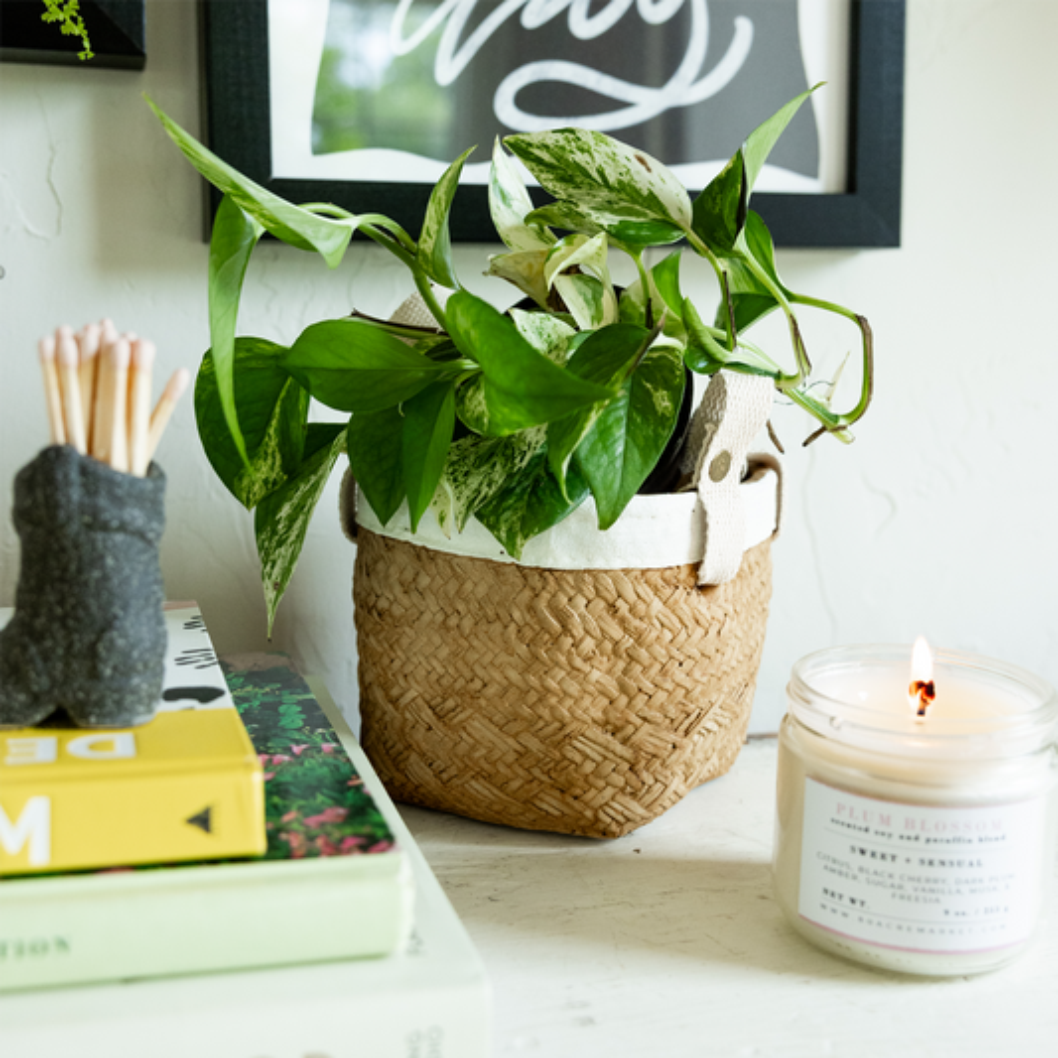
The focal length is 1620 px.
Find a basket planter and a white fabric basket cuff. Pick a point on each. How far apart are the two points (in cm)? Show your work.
Basket planter: at (558, 665), depth ~ 59.8 cm
White fabric basket cuff: at (588, 544), depth ~ 59.1 cm
Offset in the image plane ~ 4.6 cm
Depth offset = 59.8 - 59.1 = 0.7 cm
Total distance = sqrt(offset in the image plane**2 + depth offset**2) = sqrt(4.6**2 + 0.7**2) = 4.7 cm
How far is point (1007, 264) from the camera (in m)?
0.81
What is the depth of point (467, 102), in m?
0.72
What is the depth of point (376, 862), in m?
0.49
